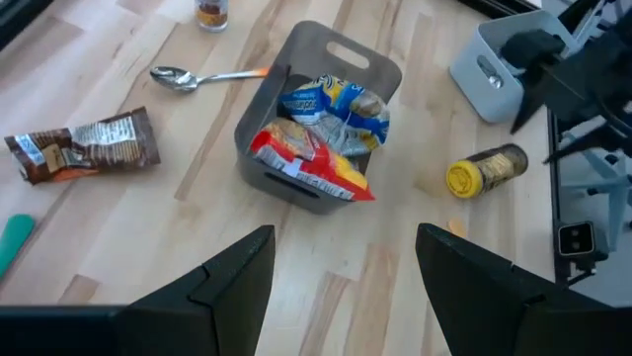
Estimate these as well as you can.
<question>Now determine: the spot at x=600, y=188 or the spot at x=147, y=161, which is farther from the camera?</question>
<answer>My answer is the spot at x=600, y=188.</answer>
<question>Depth reading at the spot at x=172, y=68, in inches?</question>
<answer>About 14.6 inches from the camera.</answer>
<question>how about the spot at x=125, y=54, is it farther than 40 inches from the camera</question>
<answer>no</answer>
<question>Need the closer of the spot at x=475, y=338 and the spot at x=567, y=222 to the camera.</question>
<answer>It looks like the spot at x=475, y=338 is nearer.</answer>
<question>From the camera, how far is the spot at x=336, y=193, in inches?</question>
<answer>Roughly 11.2 inches.</answer>
